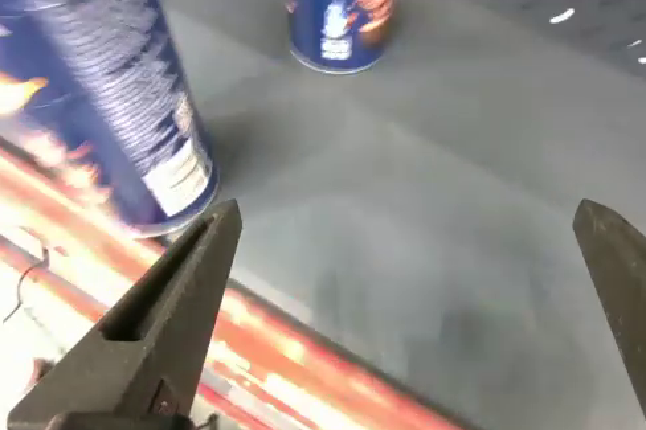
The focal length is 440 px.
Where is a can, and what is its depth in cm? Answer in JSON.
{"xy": [339, 20], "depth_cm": 25.9}
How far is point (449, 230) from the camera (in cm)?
24.7
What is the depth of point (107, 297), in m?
0.221
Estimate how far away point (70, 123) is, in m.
0.146
